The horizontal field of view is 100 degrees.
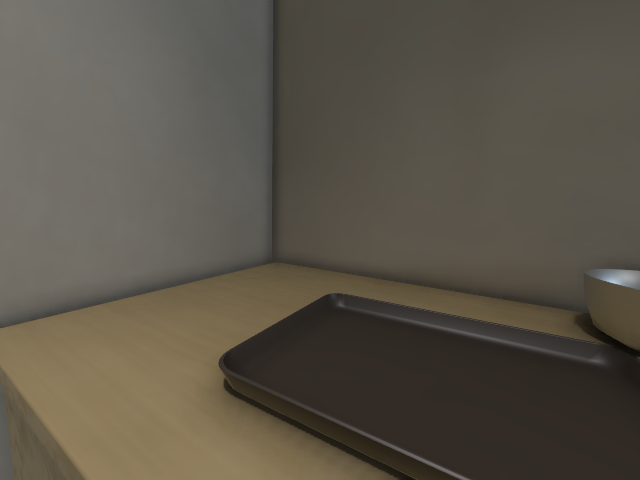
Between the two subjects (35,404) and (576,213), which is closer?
(35,404)

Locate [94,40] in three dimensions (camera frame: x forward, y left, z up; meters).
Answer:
(0.409, 0.342, 0.303)

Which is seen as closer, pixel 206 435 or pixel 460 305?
pixel 206 435

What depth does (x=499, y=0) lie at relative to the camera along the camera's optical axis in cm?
47.2

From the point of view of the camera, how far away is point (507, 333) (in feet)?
1.051

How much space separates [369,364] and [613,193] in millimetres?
479

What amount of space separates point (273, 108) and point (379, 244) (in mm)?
478

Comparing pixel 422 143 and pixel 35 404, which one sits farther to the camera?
pixel 422 143

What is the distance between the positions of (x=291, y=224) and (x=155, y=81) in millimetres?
421

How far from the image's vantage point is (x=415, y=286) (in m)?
0.567

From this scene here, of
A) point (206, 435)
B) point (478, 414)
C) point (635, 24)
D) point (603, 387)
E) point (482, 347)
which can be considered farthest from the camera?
point (635, 24)

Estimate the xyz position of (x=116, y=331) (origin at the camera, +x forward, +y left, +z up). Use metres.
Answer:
(0.334, 0.253, -0.114)

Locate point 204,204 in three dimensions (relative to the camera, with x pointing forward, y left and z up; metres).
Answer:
(0.593, 0.254, 0.078)

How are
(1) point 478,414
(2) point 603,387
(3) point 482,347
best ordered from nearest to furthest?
(1) point 478,414, (2) point 603,387, (3) point 482,347

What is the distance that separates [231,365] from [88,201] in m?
0.372

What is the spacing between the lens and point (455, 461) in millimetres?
169

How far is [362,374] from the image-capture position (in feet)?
0.835

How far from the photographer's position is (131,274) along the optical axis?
48.0 centimetres

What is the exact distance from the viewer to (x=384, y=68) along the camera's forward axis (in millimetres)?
584

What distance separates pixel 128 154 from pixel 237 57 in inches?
14.13

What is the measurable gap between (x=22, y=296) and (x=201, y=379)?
32.4cm

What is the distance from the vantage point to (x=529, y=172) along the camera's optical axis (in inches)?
18.58

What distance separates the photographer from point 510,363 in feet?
0.919
